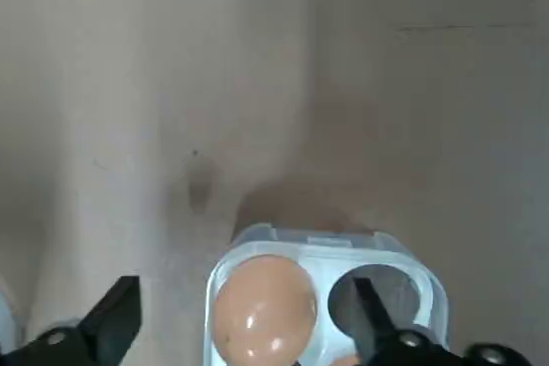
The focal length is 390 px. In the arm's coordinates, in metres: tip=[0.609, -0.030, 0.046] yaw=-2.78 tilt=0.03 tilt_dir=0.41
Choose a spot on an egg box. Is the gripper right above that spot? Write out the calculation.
Egg box: pixel (331, 256)
Where the gripper would land: (248, 285)
Error right in the image ≈ 0.035 m
Error up in the image ≈ 0.007 m
Image right, in the arm's axes = (cos(yaw), sin(yaw)) = (cos(-2.78), sin(-2.78)) = (-0.935, -0.354)
Image up, in the arm's axes = (-sin(yaw), cos(yaw)) = (0.354, -0.935)
Move = error right × image right + error up × image up = 0.035 × (-0.935, -0.354) + 0.007 × (0.354, -0.935) = (-0.030, -0.019) m
Target = tip + move = (0.609, -0.030) + (-0.030, -0.019) = (0.579, -0.049) m
Length of the move = √((-0.030)² + (-0.019)²) = 0.036 m
Lined up (within 0.02 m)? 0.036 ≥ 0.02, so no
